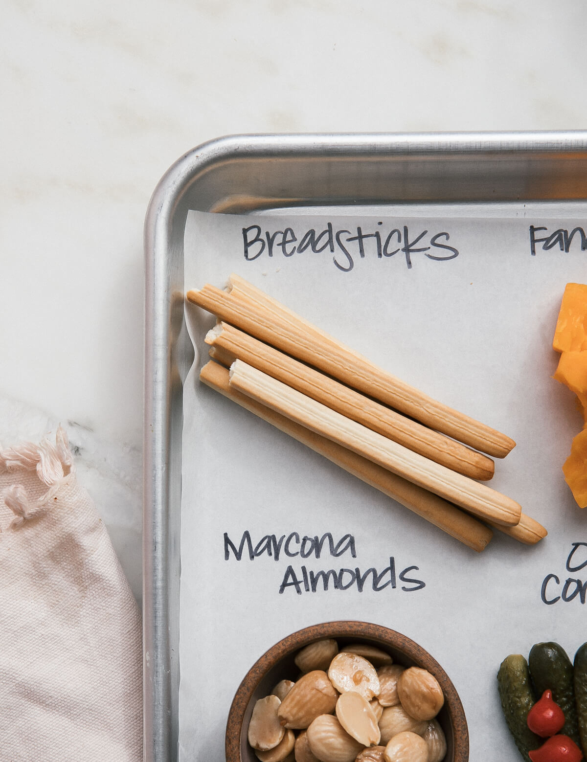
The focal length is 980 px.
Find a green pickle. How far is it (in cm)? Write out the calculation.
Location: (555, 681)
Opposite edges: (540, 643), (580, 744)
Apparent size = sqrt((580 - 540)^2 + (744 - 643)^2) = 109 px
Actual size ≈ 3.8 cm
Distance from the camera = focal length * actual size / apparent size = 980 * 3.8 / 109 = 34.2 cm
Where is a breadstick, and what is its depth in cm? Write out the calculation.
Location: (340, 362)
Opposite edges: (189, 291), (507, 451)
Apparent size = sqrt((507 - 189)^2 + (451 - 291)^2) = 356 px
Actual size ≈ 13.3 cm
Distance from the camera = focal length * actual size / apparent size = 980 * 13.3 / 356 = 36.6 cm
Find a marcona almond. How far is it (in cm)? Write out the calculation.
Location: (307, 700)
Opposite edges: (282, 725), (328, 680)
Apparent size = sqrt((328 - 282)^2 + (725 - 680)^2) = 64 px
Actual size ≈ 2.1 cm
Distance from the camera = focal length * actual size / apparent size = 980 * 2.1 / 64 = 32.2 cm
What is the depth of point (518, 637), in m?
0.363
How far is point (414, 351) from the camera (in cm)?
37.8
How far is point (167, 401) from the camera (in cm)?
36.2
